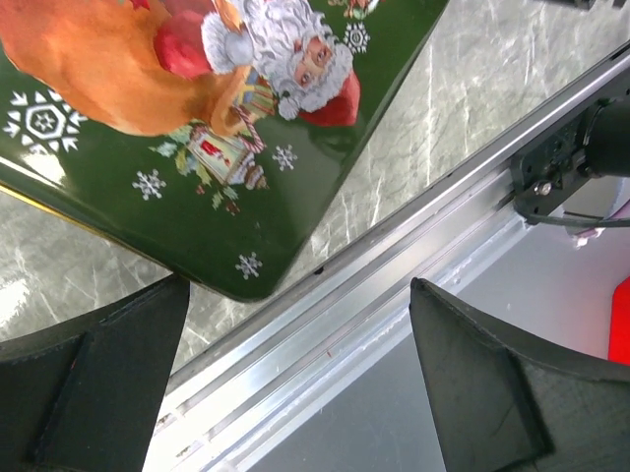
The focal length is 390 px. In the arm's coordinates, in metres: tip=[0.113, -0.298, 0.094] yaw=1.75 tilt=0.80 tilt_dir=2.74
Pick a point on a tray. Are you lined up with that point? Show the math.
Tray: at (195, 130)
Spot straight below the gripper: (289, 277)
Gap right in the picture: about -0.035 m
Gap up in the picture: about 0.056 m
Picture right, in the arm's axes = (cos(yaw), sin(yaw)) = (cos(1.75), sin(1.75)) = (-0.178, 0.984)
Picture up, in the arm's axes = (-sin(yaw), cos(yaw)) = (-0.984, -0.178)
Move = gap right * picture right + gap up * picture up = -0.035 * (-0.178, 0.984) + 0.056 * (-0.984, -0.178) = (-0.049, -0.044) m
New position = tip + move = (0.113, -0.298) + (-0.049, -0.044) = (0.064, -0.342) m
Length of the move = sqrt((-0.049)^2 + (-0.044)^2) = 0.066 m
Lined up (within 0.02 m)? 0.066 >= 0.02, so no
